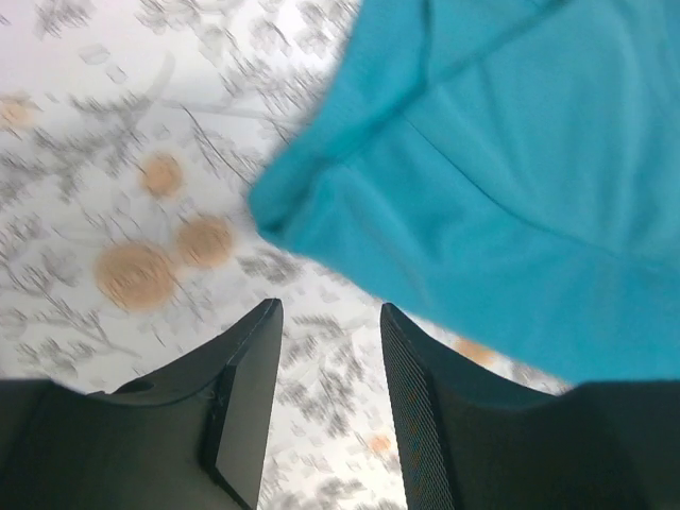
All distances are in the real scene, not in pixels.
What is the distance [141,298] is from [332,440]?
148mm

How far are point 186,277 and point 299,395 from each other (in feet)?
0.325

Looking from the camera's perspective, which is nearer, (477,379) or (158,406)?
(158,406)

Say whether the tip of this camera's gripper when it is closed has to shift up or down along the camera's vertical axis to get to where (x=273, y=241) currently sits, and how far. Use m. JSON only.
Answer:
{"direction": "up", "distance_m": 0.027}

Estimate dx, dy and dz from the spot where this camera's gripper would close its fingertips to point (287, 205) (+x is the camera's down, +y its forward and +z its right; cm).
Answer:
(-4.5, 6.1, -2.1)

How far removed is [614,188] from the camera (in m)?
0.229

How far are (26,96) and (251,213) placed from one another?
0.363 feet

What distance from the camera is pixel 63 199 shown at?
19.9cm

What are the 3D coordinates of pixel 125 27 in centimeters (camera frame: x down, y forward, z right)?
(-10.1, 18.0, -9.0)

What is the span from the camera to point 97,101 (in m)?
0.187

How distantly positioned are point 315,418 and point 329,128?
174 millimetres

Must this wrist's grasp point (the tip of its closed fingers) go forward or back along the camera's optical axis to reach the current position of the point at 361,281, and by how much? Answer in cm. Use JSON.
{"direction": "forward", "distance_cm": 8.3}

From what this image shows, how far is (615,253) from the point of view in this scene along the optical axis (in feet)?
0.799

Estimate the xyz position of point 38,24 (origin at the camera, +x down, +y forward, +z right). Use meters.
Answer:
(-0.099, 0.175, -0.124)

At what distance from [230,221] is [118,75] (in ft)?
0.269

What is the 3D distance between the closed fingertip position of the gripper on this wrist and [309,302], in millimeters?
86

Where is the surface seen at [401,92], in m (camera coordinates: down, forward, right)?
(-0.081, 0.203, 0.034)

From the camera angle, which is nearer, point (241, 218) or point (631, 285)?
point (241, 218)

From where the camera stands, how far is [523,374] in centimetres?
27.4

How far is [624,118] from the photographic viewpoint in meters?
0.220

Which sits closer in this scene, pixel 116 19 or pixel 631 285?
pixel 116 19

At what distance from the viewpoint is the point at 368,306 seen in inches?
9.48

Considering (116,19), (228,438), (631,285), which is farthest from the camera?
(631,285)

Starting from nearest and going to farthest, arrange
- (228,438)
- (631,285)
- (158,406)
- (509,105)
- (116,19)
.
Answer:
(158,406) < (228,438) < (116,19) < (509,105) < (631,285)

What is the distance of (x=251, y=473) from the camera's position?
0.323 feet

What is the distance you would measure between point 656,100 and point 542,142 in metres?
0.066

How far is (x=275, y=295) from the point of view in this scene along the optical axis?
0.757 ft
